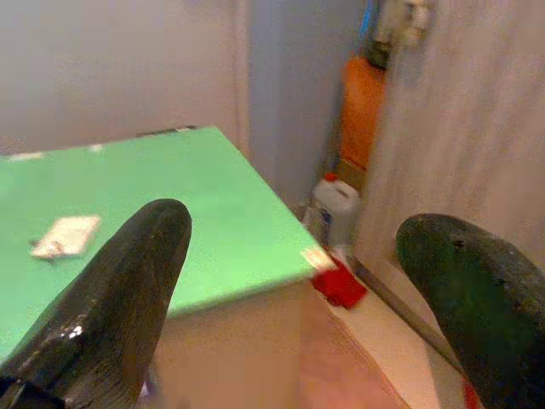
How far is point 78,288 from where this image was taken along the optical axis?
0.061 metres

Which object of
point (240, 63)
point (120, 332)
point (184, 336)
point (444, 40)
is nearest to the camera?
point (120, 332)

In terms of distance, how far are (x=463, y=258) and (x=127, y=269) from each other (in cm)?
7.0

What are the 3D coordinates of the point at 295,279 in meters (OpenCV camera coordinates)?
(0.027, 0.086, 0.377)

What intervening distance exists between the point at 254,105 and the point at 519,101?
24.84 inches

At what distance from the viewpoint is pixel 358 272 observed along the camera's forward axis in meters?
1.024

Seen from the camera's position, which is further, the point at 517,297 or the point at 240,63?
the point at 240,63

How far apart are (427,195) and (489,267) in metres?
0.767

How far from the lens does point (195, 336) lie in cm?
39.8

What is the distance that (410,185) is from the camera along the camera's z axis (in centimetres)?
80.4

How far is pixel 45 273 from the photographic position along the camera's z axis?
1.199ft

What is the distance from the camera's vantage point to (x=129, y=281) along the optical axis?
6.5 centimetres

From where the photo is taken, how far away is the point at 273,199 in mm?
493

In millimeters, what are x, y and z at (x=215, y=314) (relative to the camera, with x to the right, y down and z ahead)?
(-64, 131, 394)

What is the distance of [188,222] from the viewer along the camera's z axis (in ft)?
0.328

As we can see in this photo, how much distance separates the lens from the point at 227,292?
1.149 ft

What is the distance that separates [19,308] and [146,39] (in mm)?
662

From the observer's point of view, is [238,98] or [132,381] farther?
[238,98]

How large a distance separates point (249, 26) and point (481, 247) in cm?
92.9

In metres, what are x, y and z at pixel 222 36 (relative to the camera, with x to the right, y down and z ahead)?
(-0.122, -0.412, 0.858)

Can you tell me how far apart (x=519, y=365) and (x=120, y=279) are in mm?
74

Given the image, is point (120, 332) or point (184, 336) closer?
point (120, 332)

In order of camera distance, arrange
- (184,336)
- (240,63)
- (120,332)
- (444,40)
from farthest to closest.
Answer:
(240,63)
(444,40)
(184,336)
(120,332)
